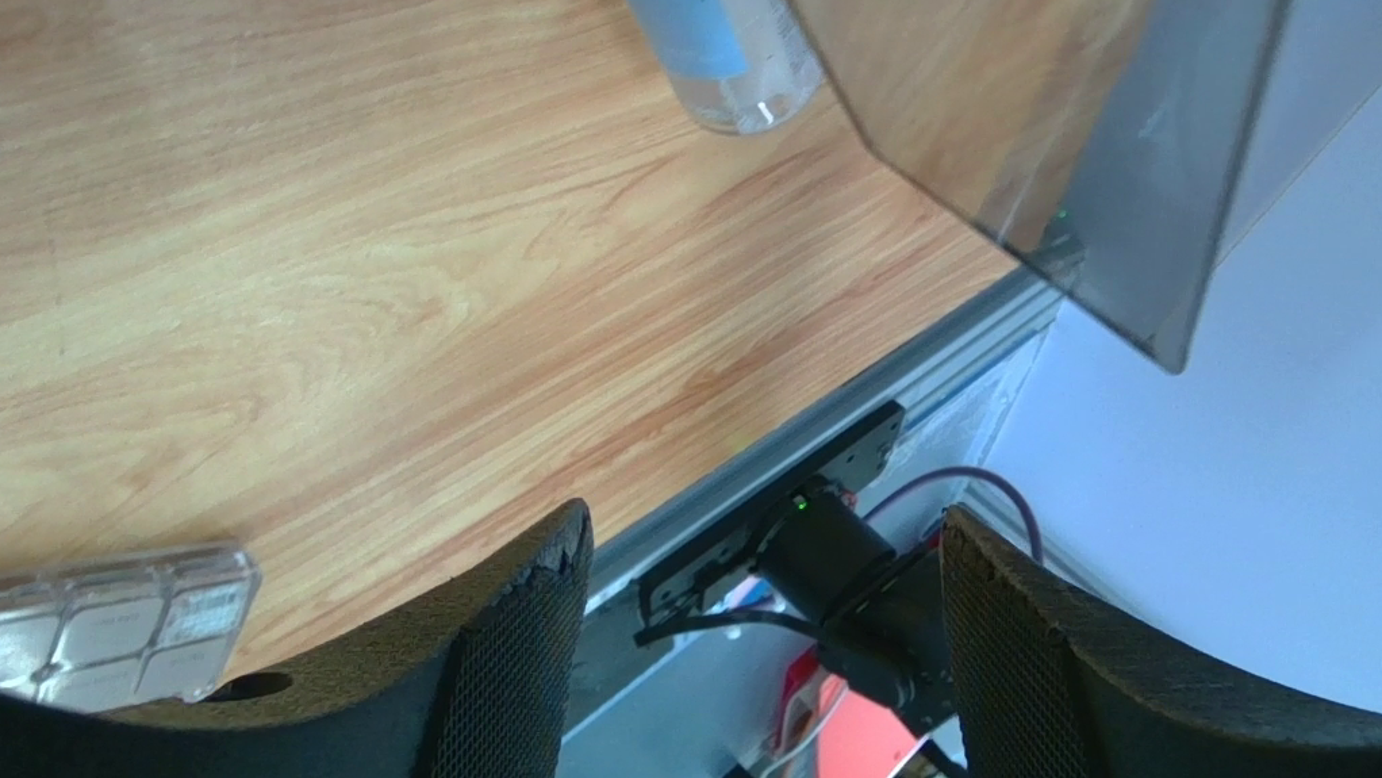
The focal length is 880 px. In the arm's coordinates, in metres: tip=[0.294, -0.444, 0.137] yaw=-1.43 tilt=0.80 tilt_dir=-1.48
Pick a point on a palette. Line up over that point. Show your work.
Palette: at (75, 623)
Where the gripper would land: (389, 191)
Offset right in the image ≈ -0.107 m
Offset up in the image ≈ -0.059 m
Image right, in the arm's axes = (cos(yaw), sin(yaw)) = (cos(-1.43), sin(-1.43)) = (0.140, -0.990)
Image up, in the arm's axes = (-sin(yaw), cos(yaw)) = (0.990, 0.140)
Move = offset right * image right + offset up * image up = -0.107 * (0.140, -0.990) + (-0.059) * (0.990, 0.140) = (-0.073, 0.098) m
New position = tip + move = (0.294, -0.444) + (-0.073, 0.098) = (0.221, -0.346) m
Distance to move = sqrt((-0.073)^2 + 0.098^2) = 0.122 m
Already lined up (within 0.02 m)? 0.122 >= 0.02, so no
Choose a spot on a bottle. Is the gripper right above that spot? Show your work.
Bottle: at (703, 14)
Where the gripper would land: (389, 191)
Offset right in the image ≈ 0.065 m
Offset up in the image ≈ 0.032 m
Image right, in the arm's axes = (cos(yaw), sin(yaw)) = (cos(-1.43), sin(-1.43)) = (0.140, -0.990)
Image up, in the arm's axes = (-sin(yaw), cos(yaw)) = (0.990, 0.140)
Move = offset right * image right + offset up * image up = 0.065 * (0.140, -0.990) + 0.032 * (0.990, 0.140) = (0.041, -0.060) m
New position = tip + move = (0.294, -0.444) + (0.041, -0.060) = (0.335, -0.504) m
Distance to move = sqrt(0.041^2 + (-0.060)^2) = 0.073 m
Lined up (within 0.02 m)? 0.073 >= 0.02, so no
